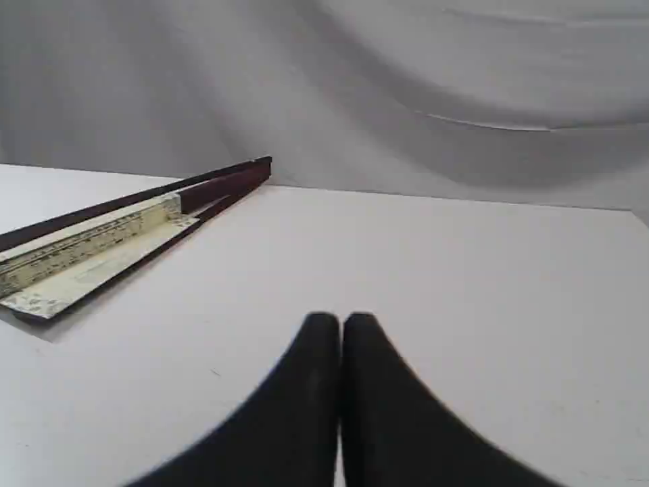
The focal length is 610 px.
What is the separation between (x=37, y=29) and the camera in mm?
1250

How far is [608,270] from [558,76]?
0.79 m

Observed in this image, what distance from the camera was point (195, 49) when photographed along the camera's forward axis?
125.6 centimetres

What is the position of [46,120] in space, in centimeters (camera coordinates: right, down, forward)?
(-60.1, -26.8, 134.8)

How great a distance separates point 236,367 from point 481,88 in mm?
1009

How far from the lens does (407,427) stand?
2.99 inches

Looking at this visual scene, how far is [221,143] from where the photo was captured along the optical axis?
4.454ft

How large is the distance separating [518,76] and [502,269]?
0.81m

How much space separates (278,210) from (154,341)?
225 millimetres

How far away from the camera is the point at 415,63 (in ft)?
4.09

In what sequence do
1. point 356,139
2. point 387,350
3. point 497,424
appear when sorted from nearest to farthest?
1. point 387,350
2. point 497,424
3. point 356,139

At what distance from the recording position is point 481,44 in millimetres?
1216

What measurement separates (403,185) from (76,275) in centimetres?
98.7

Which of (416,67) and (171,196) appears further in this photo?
(416,67)

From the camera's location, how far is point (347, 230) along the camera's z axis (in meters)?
0.60

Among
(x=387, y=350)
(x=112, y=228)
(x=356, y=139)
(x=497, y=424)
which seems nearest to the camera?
(x=387, y=350)

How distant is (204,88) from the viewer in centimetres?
129.7

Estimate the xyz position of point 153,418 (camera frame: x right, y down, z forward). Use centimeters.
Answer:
(-10.2, 10.4, 37.9)

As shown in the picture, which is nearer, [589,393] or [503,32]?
[589,393]

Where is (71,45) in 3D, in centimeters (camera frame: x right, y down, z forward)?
(-51.6, -40.5, 126.3)

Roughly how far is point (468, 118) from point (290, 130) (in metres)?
0.39

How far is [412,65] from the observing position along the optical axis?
1248mm

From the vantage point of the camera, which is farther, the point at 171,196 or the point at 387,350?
the point at 171,196
